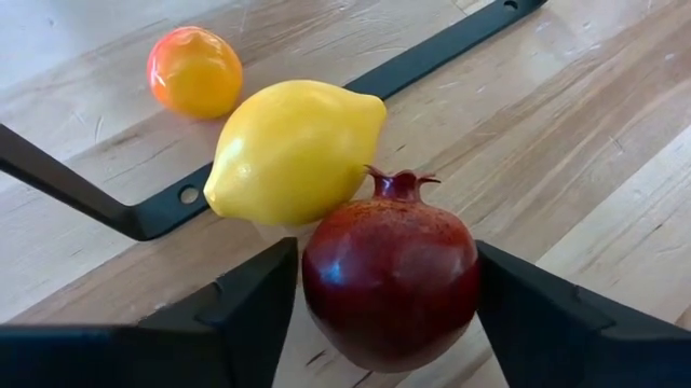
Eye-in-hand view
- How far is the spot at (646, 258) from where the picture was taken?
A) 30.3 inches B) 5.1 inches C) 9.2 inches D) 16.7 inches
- B
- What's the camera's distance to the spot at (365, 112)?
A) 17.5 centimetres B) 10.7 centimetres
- B
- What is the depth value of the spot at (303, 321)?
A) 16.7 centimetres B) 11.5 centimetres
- B
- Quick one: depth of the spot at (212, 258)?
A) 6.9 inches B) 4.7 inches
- B
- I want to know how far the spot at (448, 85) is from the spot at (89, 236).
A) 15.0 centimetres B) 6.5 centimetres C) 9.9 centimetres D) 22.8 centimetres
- A
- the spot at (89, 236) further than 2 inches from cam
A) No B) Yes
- B
